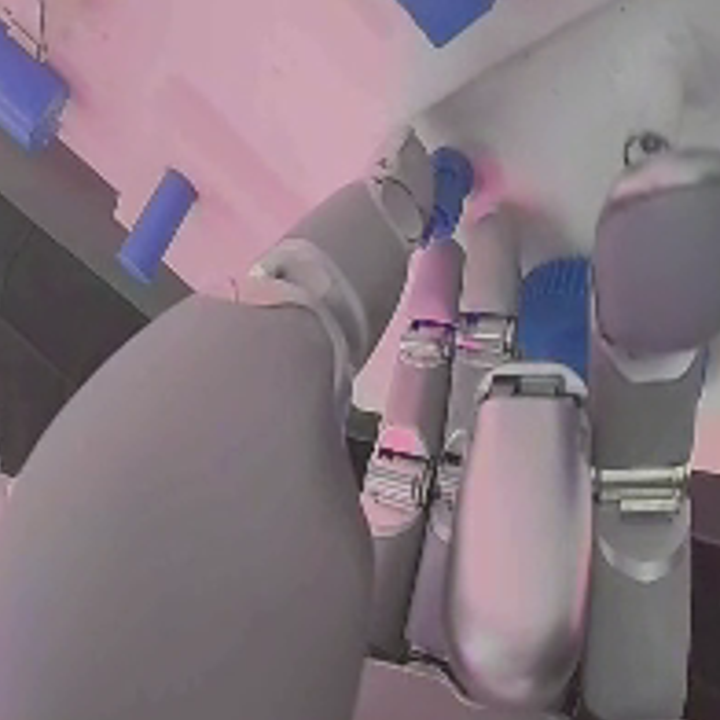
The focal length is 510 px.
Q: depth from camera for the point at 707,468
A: About 16.5 cm.
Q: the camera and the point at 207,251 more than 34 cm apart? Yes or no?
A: No.
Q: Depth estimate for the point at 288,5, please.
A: About 10.9 cm.
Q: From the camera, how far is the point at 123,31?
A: About 15.4 cm.
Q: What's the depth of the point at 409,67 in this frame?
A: About 10.4 cm.
